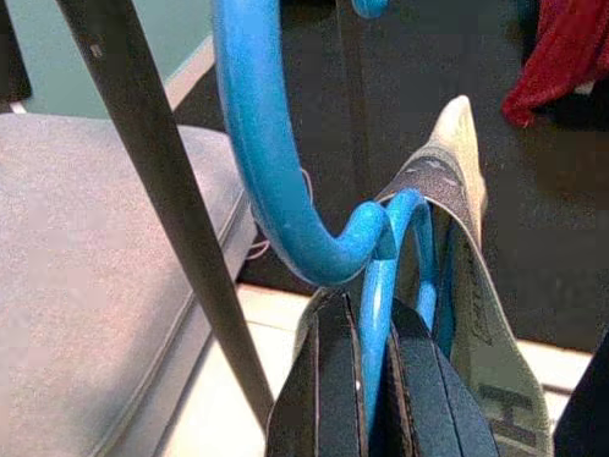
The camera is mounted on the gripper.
[request] What's the range from the camera to the spot at pixel (160, 398) (m)?
[reply] I'd estimate 0.631 meters.
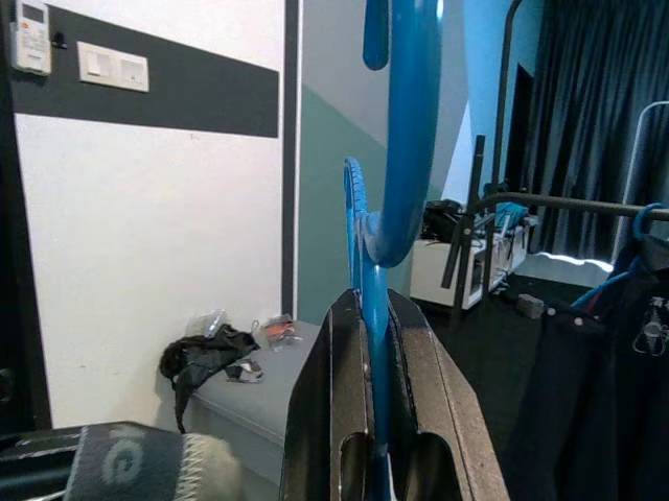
[request] What's the range from the camera to the spot at pixel (229, 323) (m)?
[reply] I'd estimate 1.391 meters.
